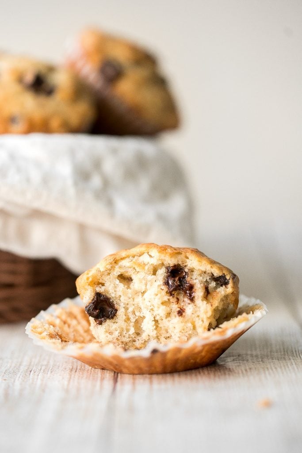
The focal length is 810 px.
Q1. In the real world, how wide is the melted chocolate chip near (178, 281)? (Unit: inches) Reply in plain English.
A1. The estimated width of the melted chocolate chip near (178, 281) is 0.4 inches.

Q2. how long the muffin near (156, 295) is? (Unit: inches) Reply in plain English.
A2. The overall length of the muffin near (156, 295) works out to 2.4 inches.

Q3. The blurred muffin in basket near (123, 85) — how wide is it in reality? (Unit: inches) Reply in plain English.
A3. A grasp on the blurred muffin in basket near (123, 85) requires a jaw opening of about 3.1 inches.

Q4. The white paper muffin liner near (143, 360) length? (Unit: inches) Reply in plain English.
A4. The physical length of the white paper muffin liner near (143, 360) comes to roughly 3.3 inches.

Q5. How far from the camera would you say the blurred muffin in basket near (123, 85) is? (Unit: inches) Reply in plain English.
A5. The distance between the lens and the blurred muffin in basket near (123, 85) is 19.2 inches.

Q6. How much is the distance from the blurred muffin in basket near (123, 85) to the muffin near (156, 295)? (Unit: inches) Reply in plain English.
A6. The estimated distance from the muffin near (156, 295) to the blurred muffin in basket near (123, 85) is 8.0 inches.

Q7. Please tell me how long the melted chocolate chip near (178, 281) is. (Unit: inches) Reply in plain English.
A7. The longest visible dimension of the melted chocolate chip near (178, 281) is 0.6 inches.

